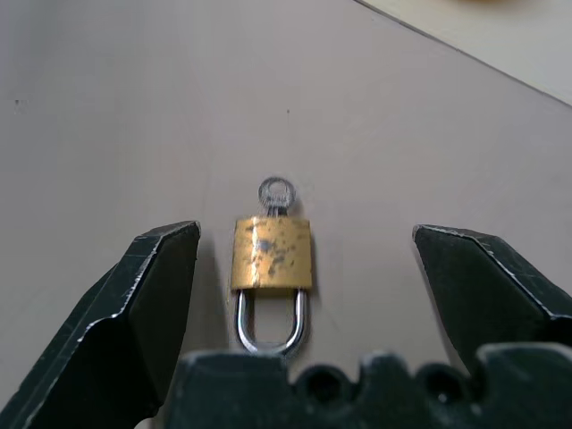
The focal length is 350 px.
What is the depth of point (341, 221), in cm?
11.1
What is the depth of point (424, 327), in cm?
9.5
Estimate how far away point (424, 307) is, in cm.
9.8
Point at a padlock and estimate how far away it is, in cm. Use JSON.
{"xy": [273, 245], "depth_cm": 9.8}
